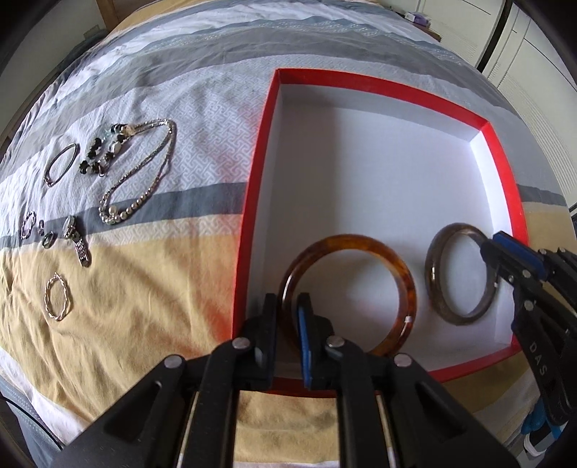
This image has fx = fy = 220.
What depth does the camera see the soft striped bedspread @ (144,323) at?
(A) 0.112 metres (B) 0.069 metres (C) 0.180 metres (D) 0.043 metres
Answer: A
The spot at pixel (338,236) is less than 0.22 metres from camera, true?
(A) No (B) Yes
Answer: B
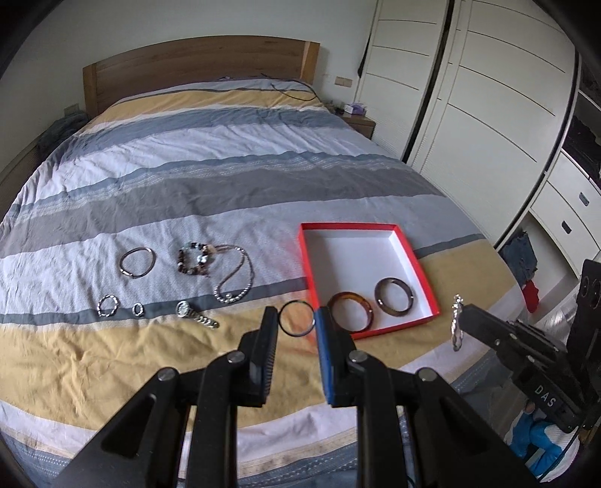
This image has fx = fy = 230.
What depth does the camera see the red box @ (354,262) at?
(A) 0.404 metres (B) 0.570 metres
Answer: A
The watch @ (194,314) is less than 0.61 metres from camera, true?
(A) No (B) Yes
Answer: B
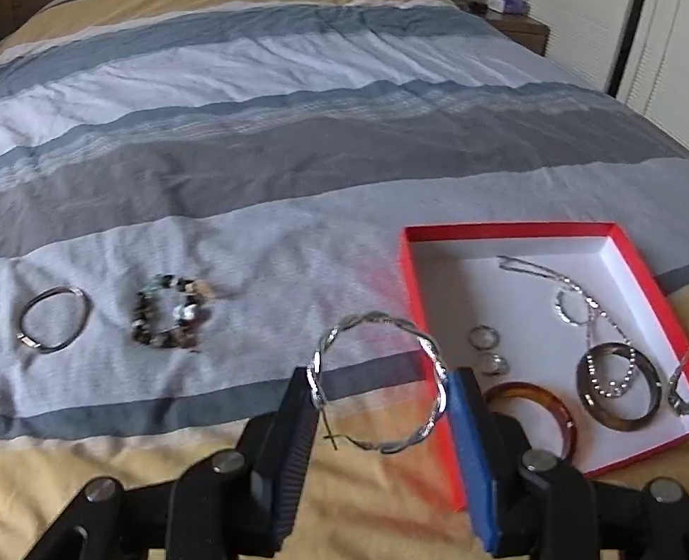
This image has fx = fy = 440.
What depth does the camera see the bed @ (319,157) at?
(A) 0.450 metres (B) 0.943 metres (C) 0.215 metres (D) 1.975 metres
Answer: A
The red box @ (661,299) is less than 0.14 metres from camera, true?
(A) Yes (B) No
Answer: B
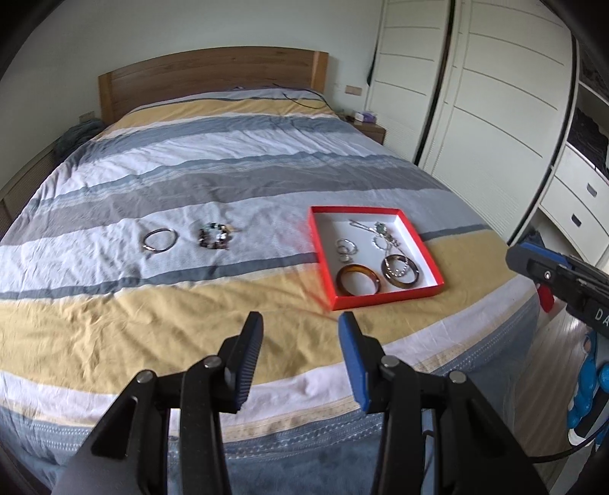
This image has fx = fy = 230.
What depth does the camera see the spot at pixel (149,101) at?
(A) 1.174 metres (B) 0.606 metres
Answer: A
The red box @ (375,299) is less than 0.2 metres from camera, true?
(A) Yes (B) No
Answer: B
